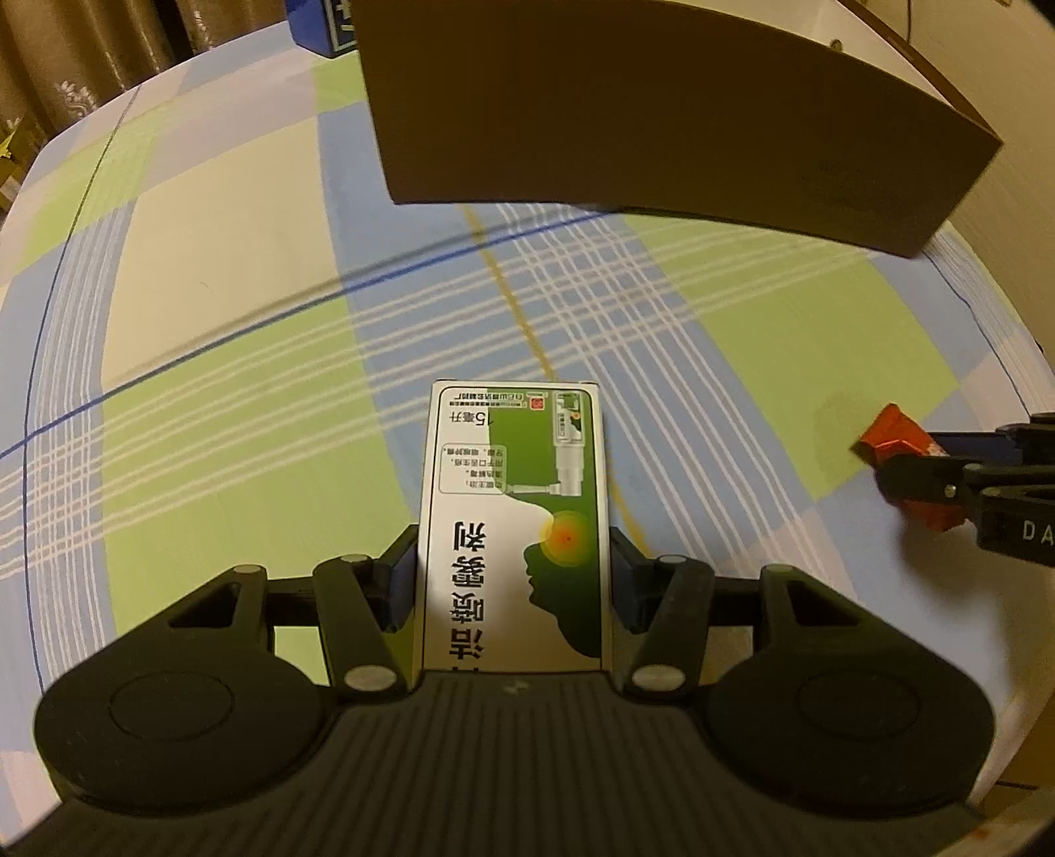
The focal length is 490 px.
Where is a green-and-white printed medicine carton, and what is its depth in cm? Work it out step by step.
Pixel: (515, 528)
Edges: (421, 528), (608, 528)
Apparent span = 608 - 421 = 187 px
Physical span: about 5.3 cm
Depth = focal length * physical span / apparent span = 490 * 5.3 / 187 = 13.9 cm
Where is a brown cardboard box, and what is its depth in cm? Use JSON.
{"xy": [660, 113], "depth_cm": 18.0}
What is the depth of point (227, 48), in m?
0.356
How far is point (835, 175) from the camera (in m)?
0.194
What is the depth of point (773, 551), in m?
0.166
